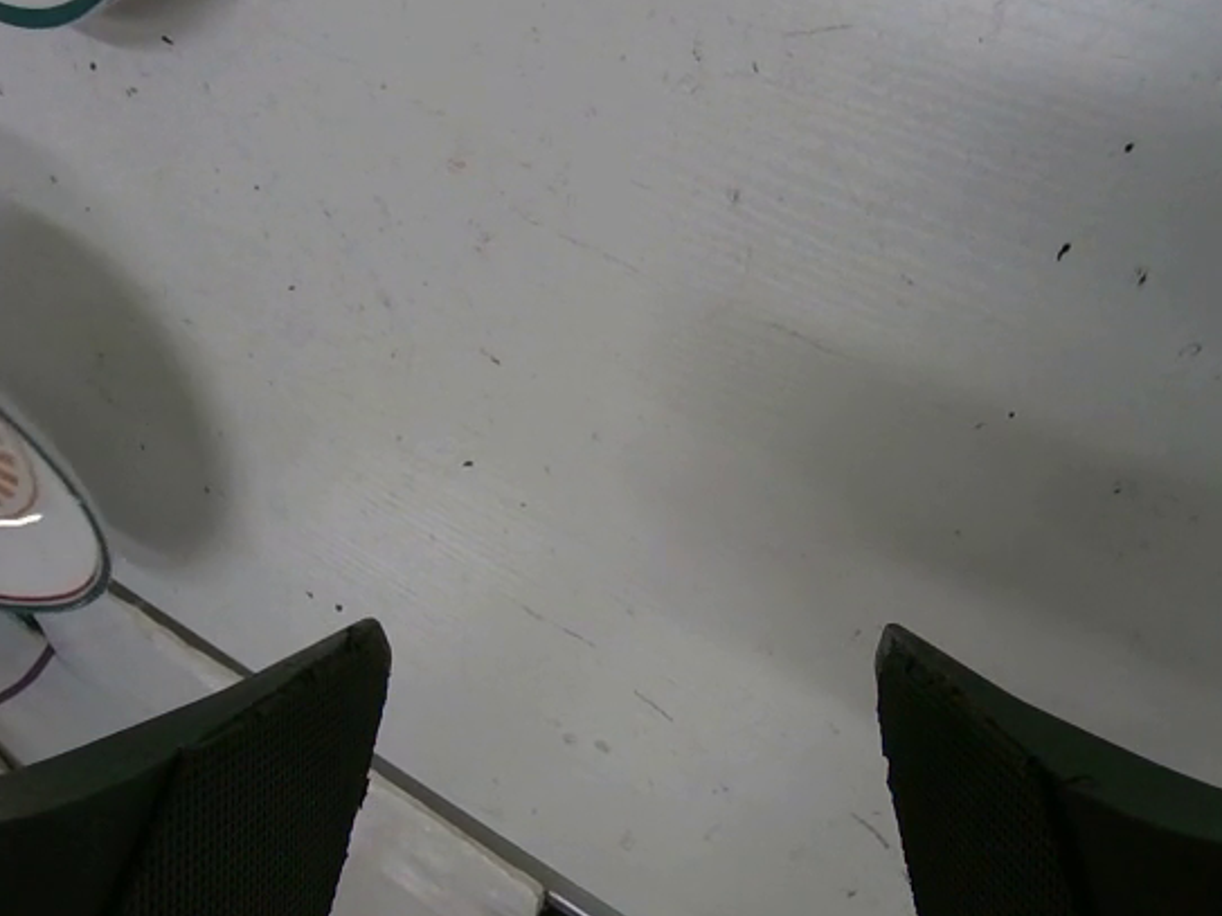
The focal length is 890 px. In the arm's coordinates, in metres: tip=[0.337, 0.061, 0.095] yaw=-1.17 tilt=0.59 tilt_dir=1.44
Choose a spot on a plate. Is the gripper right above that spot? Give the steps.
Plate: at (23, 532)
Where the gripper would land: (818, 439)
Offset right in the image ≈ -0.326 m
Offset up in the image ≈ -0.108 m
Image right, in the arm's axes = (cos(yaw), sin(yaw)) = (cos(-1.17), sin(-1.17)) = (0.390, -0.921)
Image up, in the arm's axes = (-sin(yaw), cos(yaw)) = (0.921, 0.390)
Move = offset right * image right + offset up * image up = -0.326 * (0.390, -0.921) + (-0.108) * (0.921, 0.390) = (-0.227, 0.258) m
New position = tip + move = (0.337, 0.061) + (-0.227, 0.258) = (0.110, 0.319) m
Length of the move = sqrt((-0.227)^2 + 0.258^2) = 0.344 m
Lined up (within 0.02 m)? 0.344 >= 0.02, so no
